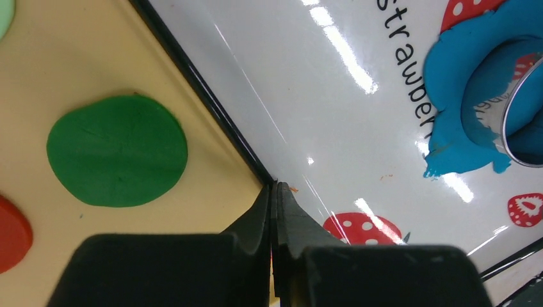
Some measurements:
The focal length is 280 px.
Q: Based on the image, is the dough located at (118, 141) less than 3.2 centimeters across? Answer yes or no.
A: No.
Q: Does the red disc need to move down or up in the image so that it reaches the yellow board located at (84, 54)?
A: Up.
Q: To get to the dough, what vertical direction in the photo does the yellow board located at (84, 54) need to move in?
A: Down.
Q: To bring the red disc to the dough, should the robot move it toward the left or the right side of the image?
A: Right.
